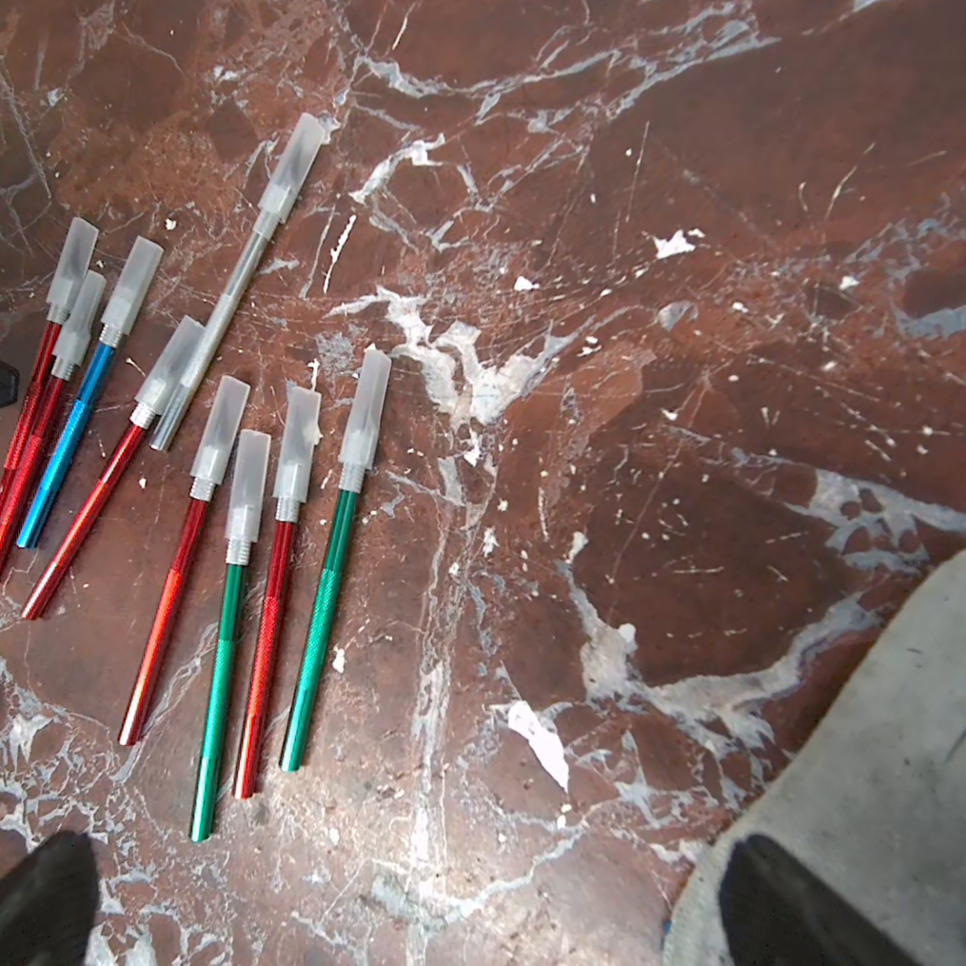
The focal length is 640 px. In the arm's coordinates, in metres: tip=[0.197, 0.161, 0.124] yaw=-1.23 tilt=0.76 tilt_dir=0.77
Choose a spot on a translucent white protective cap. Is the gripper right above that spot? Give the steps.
Translucent white protective cap: pixel (142, 262)
Where the gripper would land: (544, 745)
Error right in the image ≈ -0.170 m
Error up in the image ≈ 0.183 m
Image right, in the arm's axes = (cos(yaw), sin(yaw)) = (cos(-1.23), sin(-1.23)) = (0.334, -0.942)
Image up, in the arm's axes = (-sin(yaw), cos(yaw)) = (0.942, 0.334)
Move = error right × image right + error up × image up = -0.170 × (0.334, -0.942) + 0.183 × (0.942, 0.334) = (0.116, 0.221) m
Goal = tip + move = (0.197, 0.161) + (0.116, 0.221) = (0.313, 0.382) m
Length of the move = √(0.116² + 0.221²) = 0.250 m
Lined up (within 0.02 m)? 0.250 ≥ 0.02, so no
